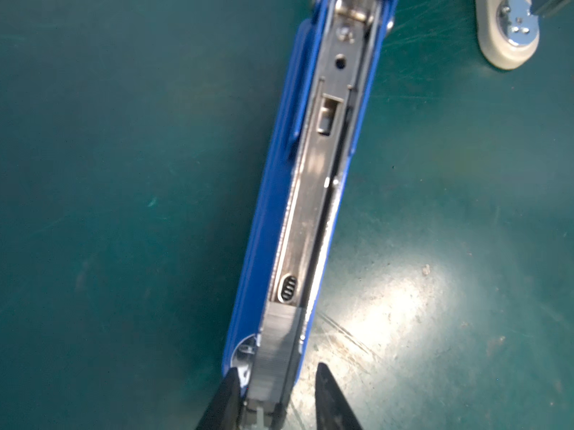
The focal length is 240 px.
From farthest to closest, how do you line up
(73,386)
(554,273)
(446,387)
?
(554,273), (446,387), (73,386)

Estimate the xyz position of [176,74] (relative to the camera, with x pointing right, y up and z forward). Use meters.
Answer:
(-0.056, 0.065, 0.124)

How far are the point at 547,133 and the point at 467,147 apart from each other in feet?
0.205

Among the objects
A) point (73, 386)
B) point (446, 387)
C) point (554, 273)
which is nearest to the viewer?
point (73, 386)

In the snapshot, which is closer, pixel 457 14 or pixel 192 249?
pixel 192 249

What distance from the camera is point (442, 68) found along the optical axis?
157 mm

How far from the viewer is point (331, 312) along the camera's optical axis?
0.124m

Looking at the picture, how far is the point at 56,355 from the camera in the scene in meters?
0.097

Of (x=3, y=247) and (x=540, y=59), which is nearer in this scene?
(x=3, y=247)

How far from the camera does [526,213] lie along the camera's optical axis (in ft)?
0.518

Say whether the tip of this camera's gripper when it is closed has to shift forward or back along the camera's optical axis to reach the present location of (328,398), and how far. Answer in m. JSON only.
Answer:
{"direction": "back", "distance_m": 0.019}

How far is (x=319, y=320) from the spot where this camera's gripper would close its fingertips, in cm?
4.0

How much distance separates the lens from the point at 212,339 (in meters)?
0.111

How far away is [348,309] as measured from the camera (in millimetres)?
127

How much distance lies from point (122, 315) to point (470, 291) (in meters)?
0.187

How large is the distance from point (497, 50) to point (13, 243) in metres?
0.272

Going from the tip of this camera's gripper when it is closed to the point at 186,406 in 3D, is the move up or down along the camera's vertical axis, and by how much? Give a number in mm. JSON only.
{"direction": "down", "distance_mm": 26}

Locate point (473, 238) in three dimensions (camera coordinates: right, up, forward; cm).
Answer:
(11.1, -1.4, 14.8)

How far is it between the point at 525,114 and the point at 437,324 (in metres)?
0.139

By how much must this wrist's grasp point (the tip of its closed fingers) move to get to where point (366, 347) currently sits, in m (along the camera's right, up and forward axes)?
(0.047, -0.008, 0.037)

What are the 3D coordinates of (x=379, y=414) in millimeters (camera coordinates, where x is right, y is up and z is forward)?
(49, -100, 123)

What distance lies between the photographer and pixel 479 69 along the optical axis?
0.163m

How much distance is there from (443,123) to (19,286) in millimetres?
232

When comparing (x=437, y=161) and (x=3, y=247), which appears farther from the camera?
(x=437, y=161)

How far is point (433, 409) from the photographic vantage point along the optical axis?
13.0 cm

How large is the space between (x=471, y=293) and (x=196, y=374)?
0.158 metres

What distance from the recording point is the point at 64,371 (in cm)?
9.7
